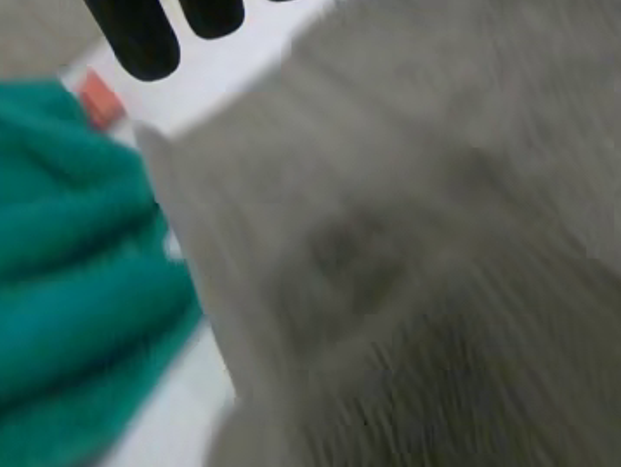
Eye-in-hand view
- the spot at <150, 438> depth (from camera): 23 cm.
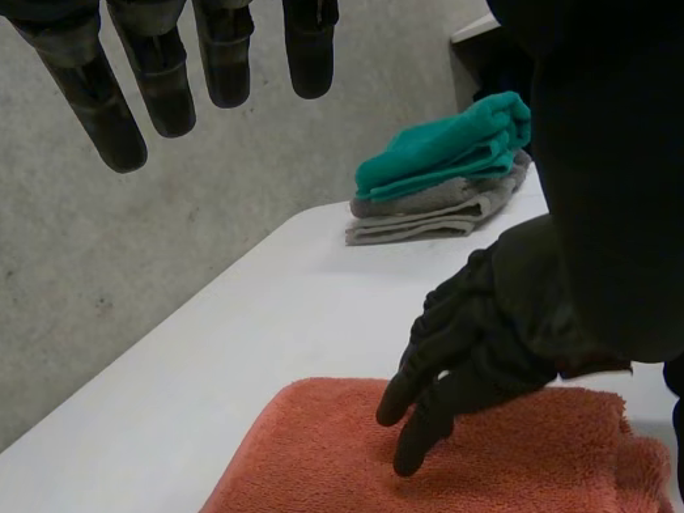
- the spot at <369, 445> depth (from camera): 31 cm.
